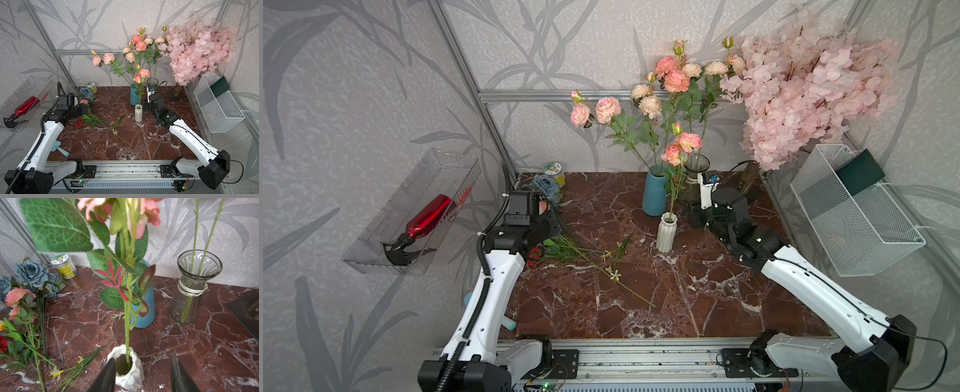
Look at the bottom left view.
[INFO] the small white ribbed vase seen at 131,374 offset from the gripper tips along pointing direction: 56 mm
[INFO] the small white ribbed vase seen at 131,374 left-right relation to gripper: left
